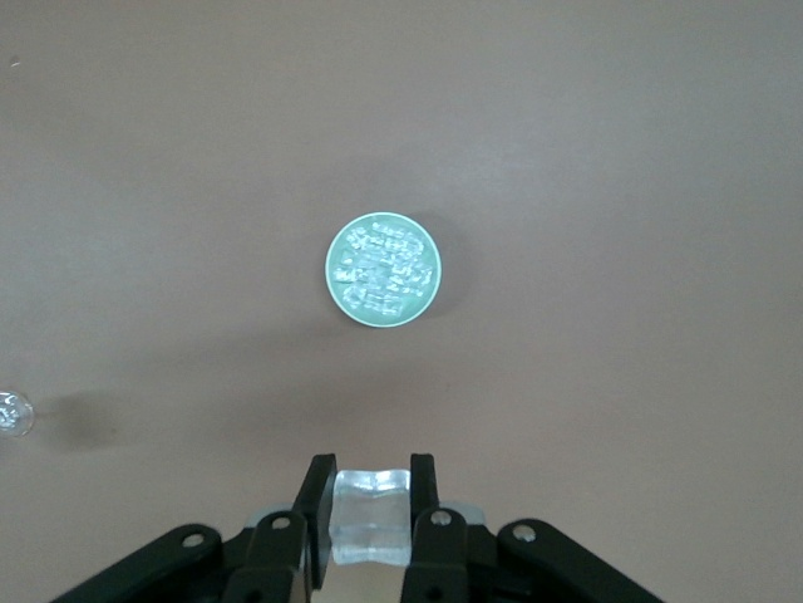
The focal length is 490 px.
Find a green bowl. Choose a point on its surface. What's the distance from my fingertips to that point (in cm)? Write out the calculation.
Where the fingertips would meet: at (372, 480), depth ≈ 16.4 cm
Green bowl: at (383, 258), depth ≈ 58.7 cm
Ahead = object depth − fingertip depth = 58.7 − 16.4 = 42.3 cm
Right of the fingertips ≈ -1.5 cm
Down from the fingertips ≈ -11.4 cm
Straight-line distance = √(ahead² + right² + down²) = √(42.3² + (-1.5)² + (-11.4)²) = 43.8 cm
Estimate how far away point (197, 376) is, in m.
0.650
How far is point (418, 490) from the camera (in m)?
0.133
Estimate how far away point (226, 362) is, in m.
0.646
